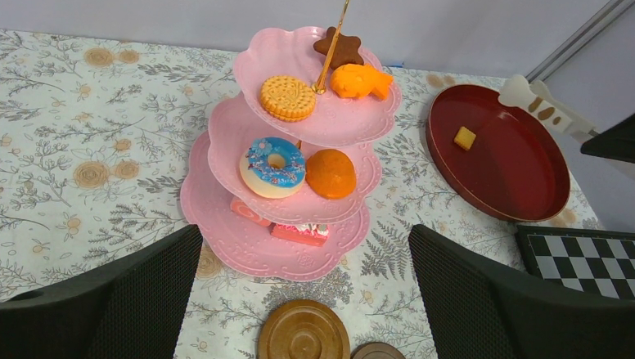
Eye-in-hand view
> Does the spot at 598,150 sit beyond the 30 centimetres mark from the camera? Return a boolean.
True
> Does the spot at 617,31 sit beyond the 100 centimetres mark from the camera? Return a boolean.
False
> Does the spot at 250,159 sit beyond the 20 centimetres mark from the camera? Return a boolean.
True
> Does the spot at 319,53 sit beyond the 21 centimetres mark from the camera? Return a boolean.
True
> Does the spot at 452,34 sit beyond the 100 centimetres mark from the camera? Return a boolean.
False
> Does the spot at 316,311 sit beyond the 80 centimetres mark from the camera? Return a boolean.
False
